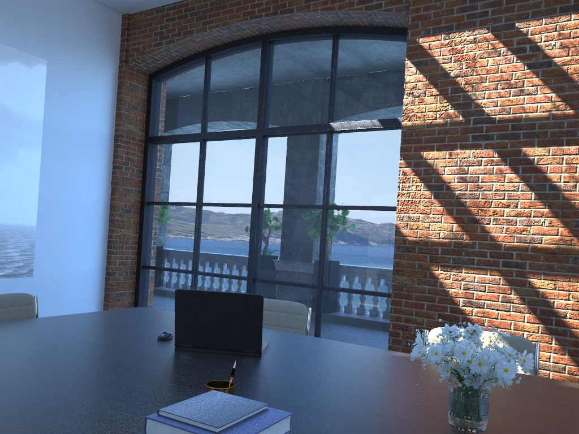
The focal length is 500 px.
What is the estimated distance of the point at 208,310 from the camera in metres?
2.18

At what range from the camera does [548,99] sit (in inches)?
147

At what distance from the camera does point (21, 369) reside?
180cm

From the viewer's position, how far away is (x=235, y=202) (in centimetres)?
582

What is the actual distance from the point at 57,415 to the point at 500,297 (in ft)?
11.0

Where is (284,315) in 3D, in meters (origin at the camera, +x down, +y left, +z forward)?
(0.52, 0.03, 3.31)

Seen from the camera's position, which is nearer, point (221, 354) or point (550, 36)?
point (221, 354)

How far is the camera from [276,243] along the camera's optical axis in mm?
5514

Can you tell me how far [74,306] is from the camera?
588 cm

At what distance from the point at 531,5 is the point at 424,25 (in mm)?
820

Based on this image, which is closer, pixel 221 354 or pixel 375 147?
pixel 221 354

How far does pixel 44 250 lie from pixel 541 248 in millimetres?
4917

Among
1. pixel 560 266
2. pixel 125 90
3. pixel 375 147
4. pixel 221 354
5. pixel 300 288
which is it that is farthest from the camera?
pixel 125 90

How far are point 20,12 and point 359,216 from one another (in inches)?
160

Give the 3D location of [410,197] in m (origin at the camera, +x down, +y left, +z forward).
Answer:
(-0.34, -1.03, 4.25)

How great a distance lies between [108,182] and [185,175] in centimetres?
95

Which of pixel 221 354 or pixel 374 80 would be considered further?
pixel 374 80

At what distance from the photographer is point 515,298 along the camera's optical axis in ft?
12.5

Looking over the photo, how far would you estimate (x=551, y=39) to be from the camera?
12.3 ft

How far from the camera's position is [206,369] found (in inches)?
76.8

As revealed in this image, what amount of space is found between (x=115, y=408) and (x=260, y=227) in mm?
4212

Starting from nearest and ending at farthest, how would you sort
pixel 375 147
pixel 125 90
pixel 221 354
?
pixel 221 354 < pixel 375 147 < pixel 125 90

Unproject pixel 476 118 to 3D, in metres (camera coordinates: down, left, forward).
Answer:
(-0.95, -1.49, 3.99)
